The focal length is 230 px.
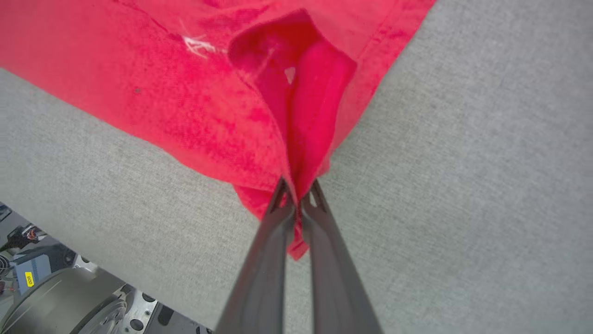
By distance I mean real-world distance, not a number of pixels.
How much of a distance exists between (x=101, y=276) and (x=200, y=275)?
0.36 meters

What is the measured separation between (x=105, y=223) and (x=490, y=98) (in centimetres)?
27.8

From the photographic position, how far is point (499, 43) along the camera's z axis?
0.418 ft

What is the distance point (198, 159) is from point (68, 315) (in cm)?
37.3

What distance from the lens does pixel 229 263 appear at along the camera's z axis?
15.9 centimetres

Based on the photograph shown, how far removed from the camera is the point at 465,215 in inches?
5.48

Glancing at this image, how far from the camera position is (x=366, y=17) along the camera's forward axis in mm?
125

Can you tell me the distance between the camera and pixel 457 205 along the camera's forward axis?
139 millimetres

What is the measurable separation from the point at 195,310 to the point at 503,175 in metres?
0.24

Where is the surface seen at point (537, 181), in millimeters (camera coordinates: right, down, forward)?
(151, 11, 134)

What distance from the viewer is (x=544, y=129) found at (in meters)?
0.13

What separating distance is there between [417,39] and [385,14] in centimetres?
2.4

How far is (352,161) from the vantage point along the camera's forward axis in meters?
0.14

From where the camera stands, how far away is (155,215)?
16.0 centimetres

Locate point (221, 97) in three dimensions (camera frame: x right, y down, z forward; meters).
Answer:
(-0.045, -0.041, 0.138)

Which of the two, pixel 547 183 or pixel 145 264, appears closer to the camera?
pixel 547 183

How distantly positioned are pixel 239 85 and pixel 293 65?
0.03 metres

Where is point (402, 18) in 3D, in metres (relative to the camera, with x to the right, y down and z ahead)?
(0.061, -0.082, 0.126)

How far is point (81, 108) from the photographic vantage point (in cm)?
15.1

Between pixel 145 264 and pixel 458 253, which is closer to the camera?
pixel 458 253
